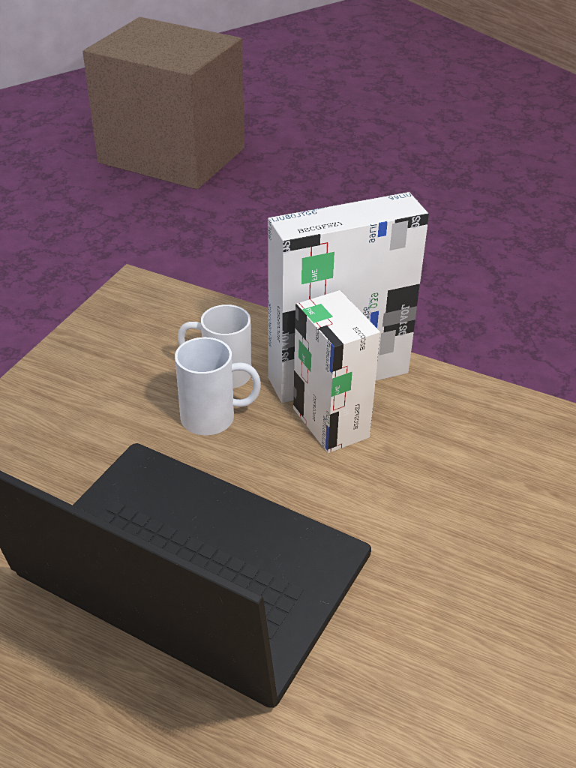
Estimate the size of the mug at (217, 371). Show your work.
Real size: about 12.3 cm
Opposite edges: (214, 338), (223, 430)
Apparent size = sqrt((223 - 214)^2 + (430 - 338)^2) = 92 px
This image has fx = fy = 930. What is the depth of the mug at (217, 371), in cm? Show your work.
Depth = focal length * real size / apparent size = 930 * 12.3 / 92 = 124.3 cm
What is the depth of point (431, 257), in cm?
314.5
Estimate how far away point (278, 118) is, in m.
3.905
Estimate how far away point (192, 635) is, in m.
0.913
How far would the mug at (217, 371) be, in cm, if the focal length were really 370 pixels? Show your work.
Depth = focal length * real size / apparent size = 370 * 12.3 / 92 = 49.5 cm
